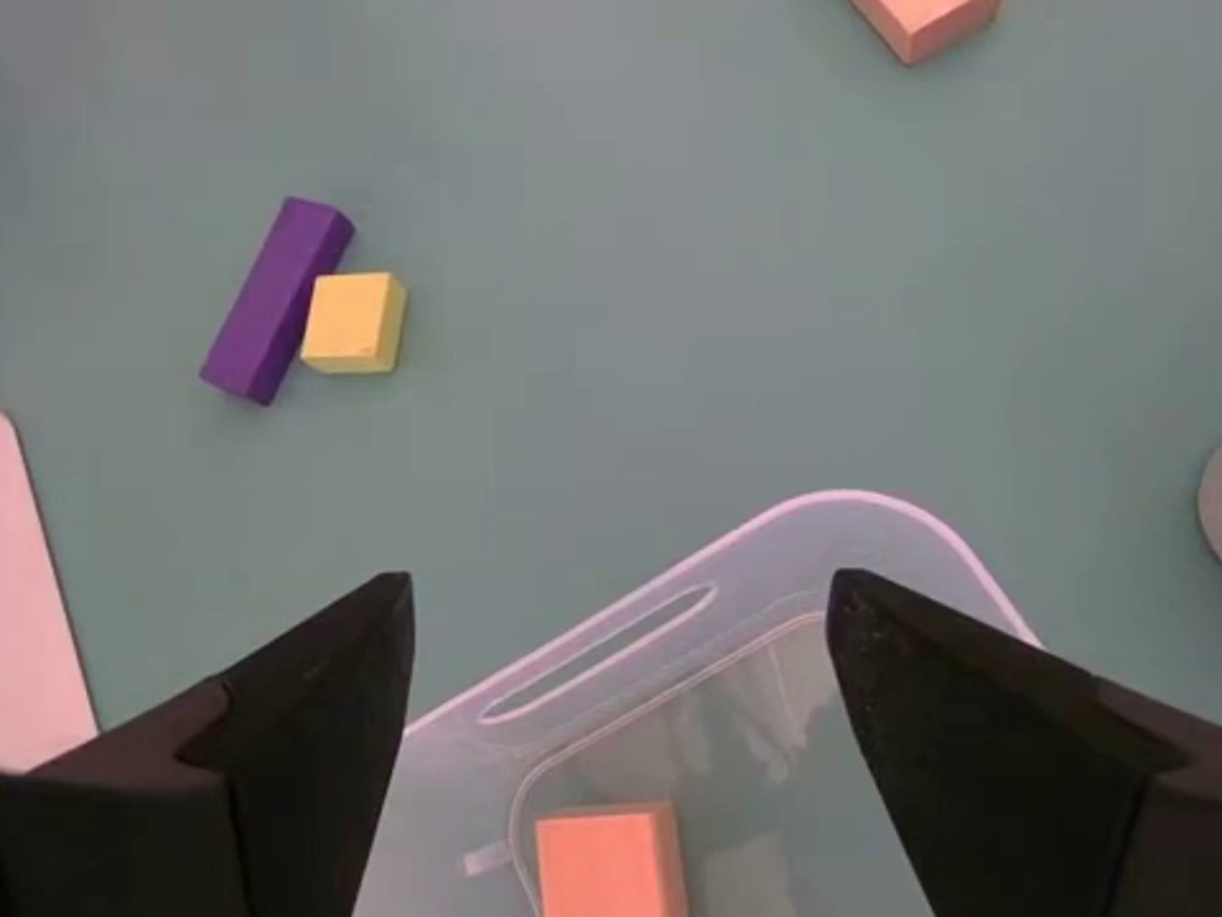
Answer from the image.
[request] Before I go further, how long is the purple bar located at (x=248, y=357), in m? Answer in a sentence.
[reply] It comes to about 0.076 meters.
[request] If I'm looking through this camera, how far away is the yellow cube, in m? Tell me briefly.
[reply] Somewhere near 0.283 meters.
[request] Depth estimate for the purple bar located at (x=248, y=357), please. I need it in m. Tell me briefly.
[reply] 0.294 meters.
[request] Width across the yellow cube, please. I need it in m. Tell me briefly.
[reply] Around 0.032 meters, I'd say.
